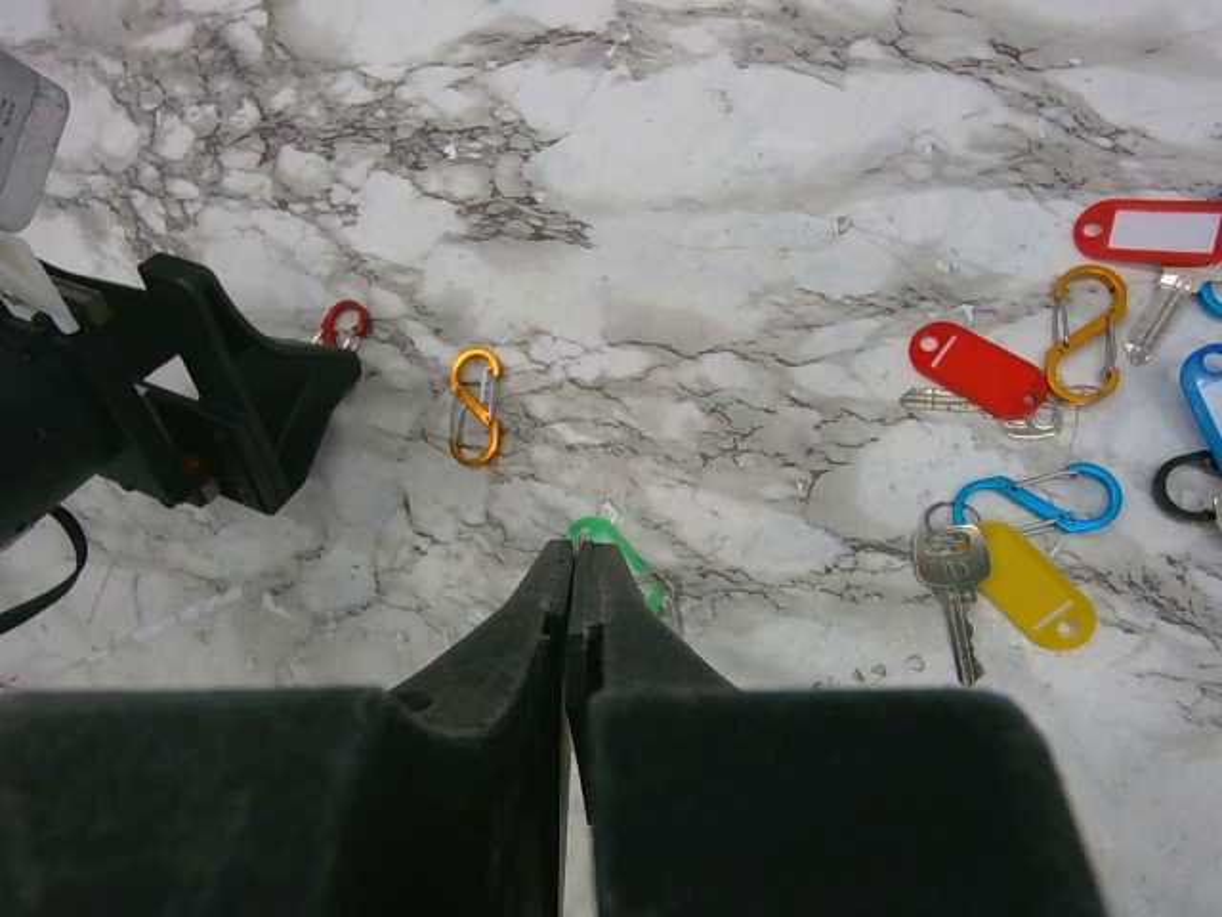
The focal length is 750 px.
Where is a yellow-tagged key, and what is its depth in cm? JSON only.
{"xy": [1028, 591], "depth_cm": 24.2}
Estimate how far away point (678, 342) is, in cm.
30.1
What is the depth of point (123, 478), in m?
0.269
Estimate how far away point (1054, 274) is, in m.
0.267
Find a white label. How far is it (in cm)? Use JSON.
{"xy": [1148, 230], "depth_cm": 25.7}
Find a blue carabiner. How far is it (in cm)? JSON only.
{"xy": [1054, 516], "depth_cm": 24.5}
